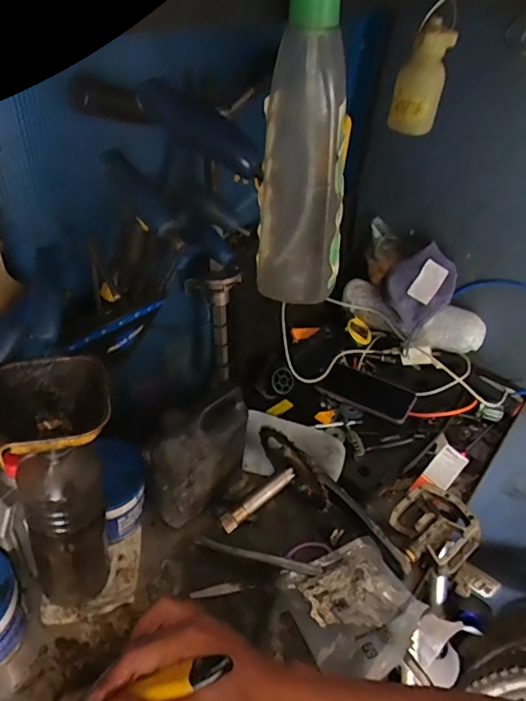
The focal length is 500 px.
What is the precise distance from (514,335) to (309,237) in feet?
2.08

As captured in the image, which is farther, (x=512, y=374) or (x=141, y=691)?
(x=512, y=374)

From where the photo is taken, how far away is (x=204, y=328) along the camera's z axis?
740 mm

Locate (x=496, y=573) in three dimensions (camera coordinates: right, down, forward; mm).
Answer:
(542, 520, 1158)

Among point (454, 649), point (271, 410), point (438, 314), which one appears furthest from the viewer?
point (454, 649)

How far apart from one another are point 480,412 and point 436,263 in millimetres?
260

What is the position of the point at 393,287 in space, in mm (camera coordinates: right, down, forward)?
(222, -107, 843)

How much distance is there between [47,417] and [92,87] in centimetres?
27.7

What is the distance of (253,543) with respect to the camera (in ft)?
2.18

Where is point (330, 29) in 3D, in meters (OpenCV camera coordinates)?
(0.036, -0.172, 0.266)

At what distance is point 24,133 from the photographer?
1.370 ft

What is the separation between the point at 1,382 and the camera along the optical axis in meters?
0.41

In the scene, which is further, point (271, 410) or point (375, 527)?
point (271, 410)

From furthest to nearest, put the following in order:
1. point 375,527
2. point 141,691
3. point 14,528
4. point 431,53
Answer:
point 375,527 > point 14,528 > point 431,53 > point 141,691

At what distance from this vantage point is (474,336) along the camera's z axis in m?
0.84

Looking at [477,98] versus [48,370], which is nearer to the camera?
[48,370]

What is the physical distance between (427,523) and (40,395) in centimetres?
50.0

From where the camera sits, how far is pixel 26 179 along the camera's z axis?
1.424 ft

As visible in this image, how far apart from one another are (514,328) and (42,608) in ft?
2.64

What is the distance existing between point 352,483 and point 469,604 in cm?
79.1

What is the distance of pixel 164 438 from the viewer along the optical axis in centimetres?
56.3

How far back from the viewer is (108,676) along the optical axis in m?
0.39

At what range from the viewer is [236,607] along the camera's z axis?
23.33 inches
